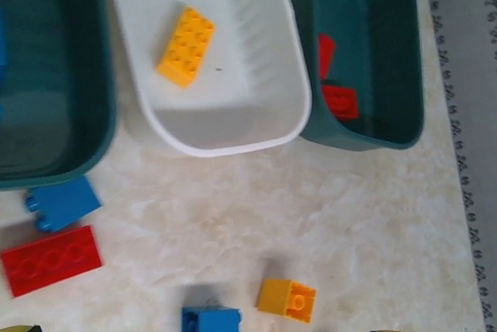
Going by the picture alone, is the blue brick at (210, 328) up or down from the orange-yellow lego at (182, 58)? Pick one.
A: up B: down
B
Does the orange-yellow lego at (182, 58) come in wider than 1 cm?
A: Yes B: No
A
